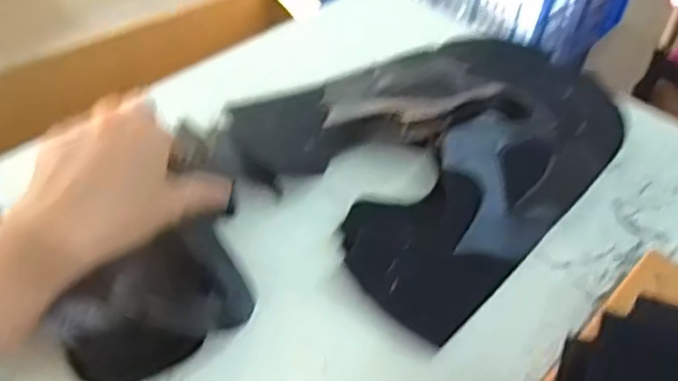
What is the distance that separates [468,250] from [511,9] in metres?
1.133

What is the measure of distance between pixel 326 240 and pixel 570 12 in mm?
1298

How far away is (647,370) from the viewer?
1.153 feet

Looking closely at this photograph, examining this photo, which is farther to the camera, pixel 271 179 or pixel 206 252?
pixel 271 179

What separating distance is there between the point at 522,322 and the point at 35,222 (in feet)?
0.997

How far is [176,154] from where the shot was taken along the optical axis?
1.601 ft

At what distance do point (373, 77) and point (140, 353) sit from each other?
34.3 centimetres

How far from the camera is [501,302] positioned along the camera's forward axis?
46.5cm

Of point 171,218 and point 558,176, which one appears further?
point 558,176

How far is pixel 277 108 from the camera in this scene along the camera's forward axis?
0.596 m

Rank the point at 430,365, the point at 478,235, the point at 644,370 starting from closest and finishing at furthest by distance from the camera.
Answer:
the point at 644,370, the point at 430,365, the point at 478,235

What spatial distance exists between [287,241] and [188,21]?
72.6 cm

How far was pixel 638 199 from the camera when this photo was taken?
552 mm

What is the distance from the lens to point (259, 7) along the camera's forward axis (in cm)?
117.3

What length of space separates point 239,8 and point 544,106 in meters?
0.704

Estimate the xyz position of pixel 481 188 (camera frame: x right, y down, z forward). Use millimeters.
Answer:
(105, -2, 507)

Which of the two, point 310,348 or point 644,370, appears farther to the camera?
point 310,348

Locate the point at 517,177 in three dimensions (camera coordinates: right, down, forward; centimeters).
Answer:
(13.5, -1.0, 52.2)

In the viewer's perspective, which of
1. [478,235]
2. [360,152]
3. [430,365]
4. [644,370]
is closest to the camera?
[644,370]

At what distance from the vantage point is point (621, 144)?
1.967 ft

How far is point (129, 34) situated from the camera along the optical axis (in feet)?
3.531

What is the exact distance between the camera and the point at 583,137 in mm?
569

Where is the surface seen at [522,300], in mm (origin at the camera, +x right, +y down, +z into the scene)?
(125, 75, 468)
